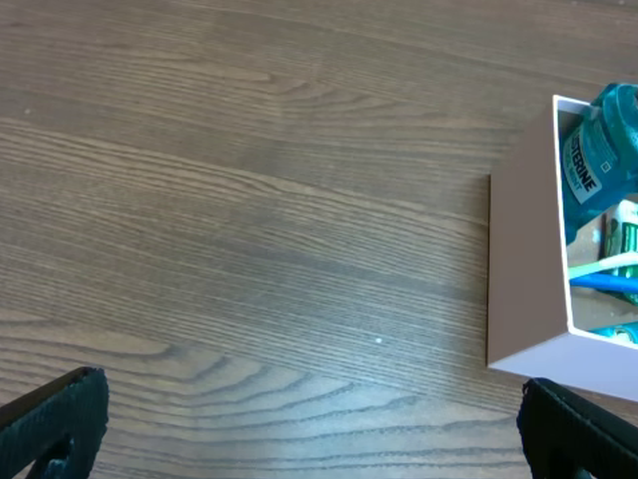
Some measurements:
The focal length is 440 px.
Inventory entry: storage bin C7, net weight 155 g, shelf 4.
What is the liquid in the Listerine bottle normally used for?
Rinsing the mouth
Compute the depth of the point at (x=48, y=155) in camera coordinates. A rough figure will do.
37 cm.
farther from camera: the point at (x=401, y=292) than the point at (x=409, y=432)?
Yes.
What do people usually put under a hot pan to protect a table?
A trivet or heat mat
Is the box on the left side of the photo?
No, it's on the right.
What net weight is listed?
The listed net weight is 155 g.
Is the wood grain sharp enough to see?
Yes, it's clearly visible.
Give the depth of the point at (x=557, y=106) relative to the camera. A rough figure will do.
32 cm.
Estimate the distance from the camera to the bottle at (x=618, y=138). A rough figure will do.
28 cm.
